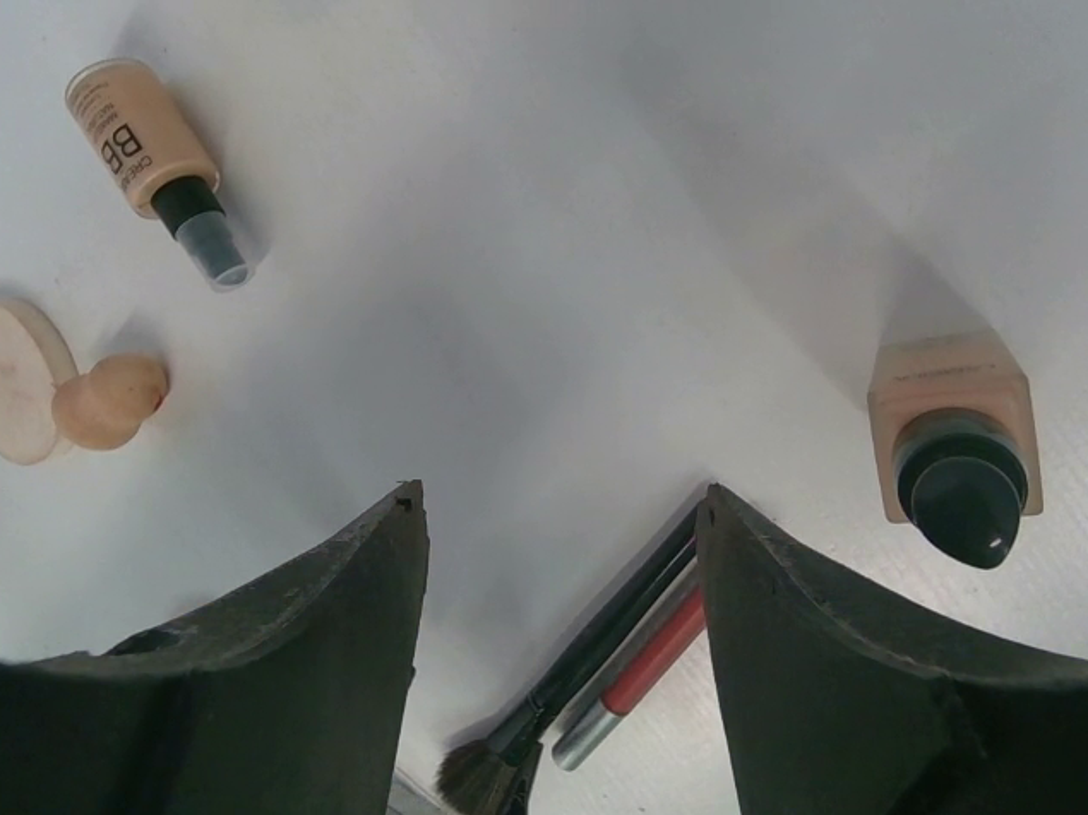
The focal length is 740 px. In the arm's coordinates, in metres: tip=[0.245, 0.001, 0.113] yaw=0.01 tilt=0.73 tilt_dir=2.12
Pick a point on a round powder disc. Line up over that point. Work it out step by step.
Round powder disc: at (11, 351)
Going straight down, the gripper lands at: (699, 380)
Gap right in the picture ≈ -0.362 m
Gap up in the picture ≈ -0.021 m, after correcting for the viewing angle (in raw pixels, the point is above the landing spot)
Picture right, in the arm's axes = (cos(yaw), sin(yaw)) = (cos(0.01), sin(0.01)) = (1.000, 0.010)
Picture up, in the arm's axes = (-sin(yaw), cos(yaw)) = (-0.010, 1.000)
Move = gap right × picture right + gap up × picture up = -0.362 × (1.000, 0.010) + (-0.021) × (-0.010, 1.000) = (-0.362, -0.025) m
New position = tip + move = (0.245, 0.001) + (-0.362, -0.025) = (-0.117, -0.024) m
Length of the move = √((-0.362)² + (-0.025)²) = 0.363 m
Lined up before the move (within 0.02 m)? 0.363 ≥ 0.02, so no
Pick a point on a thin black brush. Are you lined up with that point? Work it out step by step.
Thin black brush: at (480, 786)
Going straight down, the gripper lands at: (699, 380)
Gap right in the picture ≈ -0.080 m
Gap up in the picture ≈ -0.182 m
Picture right, in the arm's axes = (cos(yaw), sin(yaw)) = (cos(0.01), sin(0.01)) = (1.000, 0.010)
Picture up, in the arm's axes = (-sin(yaw), cos(yaw)) = (-0.010, 1.000)
Move = gap right × picture right + gap up × picture up = -0.080 × (1.000, 0.010) + (-0.182) × (-0.010, 1.000) = (-0.078, -0.183) m
New position = tip + move = (0.245, 0.001) + (-0.078, -0.183) = (0.167, -0.182) m
Length of the move = √((-0.078)² + (-0.183)²) = 0.199 m
Lined up (within 0.02 m)? 0.199 ≥ 0.02, so no
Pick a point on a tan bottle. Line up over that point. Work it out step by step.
Tan bottle: at (117, 98)
Going straight down, the gripper lands at: (699, 380)
Gap right in the picture ≈ -0.226 m
Gap up in the picture ≈ 0.093 m
Picture right, in the arm's axes = (cos(yaw), sin(yaw)) = (cos(0.01), sin(0.01)) = (1.000, 0.010)
Picture up, in the arm's axes = (-sin(yaw), cos(yaw)) = (-0.010, 1.000)
Move = gap right × picture right + gap up × picture up = -0.226 × (1.000, 0.010) + 0.093 × (-0.010, 1.000) = (-0.227, 0.091) m
New position = tip + move = (0.245, 0.001) + (-0.227, 0.091) = (0.018, 0.092) m
Length of the move = √((-0.227)² + 0.091²) = 0.245 m
Lined up before the move (within 0.02 m)? 0.245 ≥ 0.02, so no
